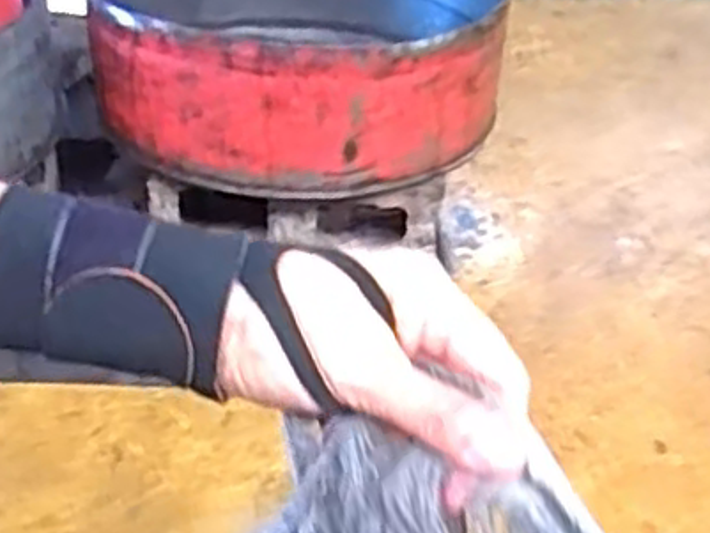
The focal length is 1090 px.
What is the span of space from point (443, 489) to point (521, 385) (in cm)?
4.2

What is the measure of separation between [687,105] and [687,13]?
17.08 inches

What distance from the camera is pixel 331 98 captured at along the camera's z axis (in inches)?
48.29

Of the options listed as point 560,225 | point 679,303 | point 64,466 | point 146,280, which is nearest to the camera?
point 146,280

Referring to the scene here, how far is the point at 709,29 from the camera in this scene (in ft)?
7.141

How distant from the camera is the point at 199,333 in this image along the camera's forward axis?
345 mm

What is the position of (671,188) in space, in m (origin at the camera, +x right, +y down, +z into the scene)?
(0.477, -0.118, 1.668)

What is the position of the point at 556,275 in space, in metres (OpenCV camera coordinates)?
(0.272, 0.011, 1.493)

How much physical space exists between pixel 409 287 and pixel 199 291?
0.068 m

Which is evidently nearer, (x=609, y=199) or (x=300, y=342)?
(x=300, y=342)

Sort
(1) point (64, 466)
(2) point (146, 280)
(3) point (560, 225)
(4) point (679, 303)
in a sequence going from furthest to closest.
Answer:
(3) point (560, 225), (4) point (679, 303), (1) point (64, 466), (2) point (146, 280)

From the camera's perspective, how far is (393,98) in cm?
124.5

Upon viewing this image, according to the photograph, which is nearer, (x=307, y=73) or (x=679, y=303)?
(x=307, y=73)

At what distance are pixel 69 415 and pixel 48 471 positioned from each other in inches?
3.37

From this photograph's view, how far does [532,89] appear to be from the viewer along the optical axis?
6.309 ft

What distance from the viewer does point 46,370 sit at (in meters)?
1.368

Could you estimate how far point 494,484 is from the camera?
0.347 metres

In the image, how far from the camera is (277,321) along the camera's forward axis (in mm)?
345

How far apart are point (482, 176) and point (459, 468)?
138.3 centimetres

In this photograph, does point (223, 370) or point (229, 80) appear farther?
point (229, 80)

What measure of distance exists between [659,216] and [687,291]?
172 millimetres

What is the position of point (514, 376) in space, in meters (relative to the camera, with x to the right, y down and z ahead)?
(0.051, 0.035, 0.357)

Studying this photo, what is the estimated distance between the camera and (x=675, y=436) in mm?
1248
